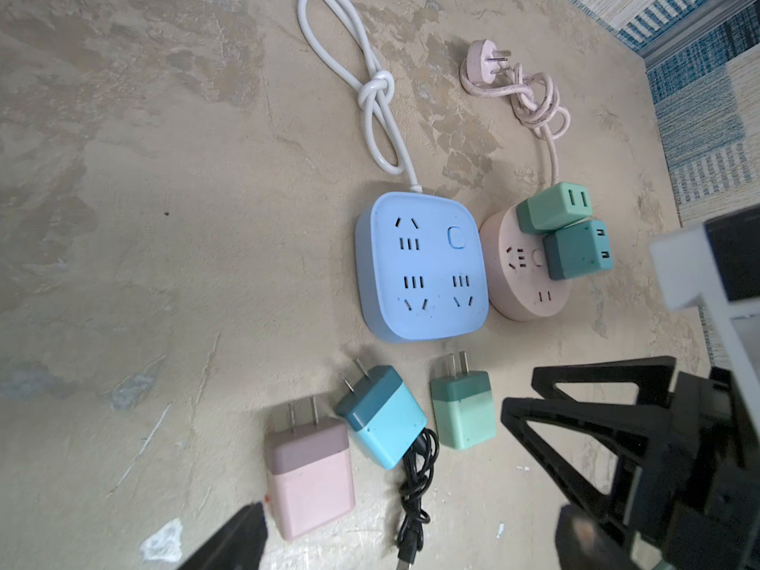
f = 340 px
Seen from the camera, does reaching the pink round strip near (528, 282) from its left put the hand between the pink plug near (308, 480) and the pink round strip near (528, 282)?
A: yes B: no

A

Which of the two gets the smaller horizontal pixel coordinate, the pink round strip near (528, 282) or the pink plug near (308, 480)?
A: the pink plug B: the pink round strip

A

Cutting a taut straight cable from the camera to each object, which object, the pink round strip near (528, 282) or the pink plug near (308, 480), gets the shorter cable?
A: the pink plug B: the pink round strip

A

If a depth map placed the pink plug near (308, 480) at the distance where the pink round strip near (528, 282) really is, would the mapped distance for the pink plug near (308, 480) be too high or too low?
A: too low B: too high

B

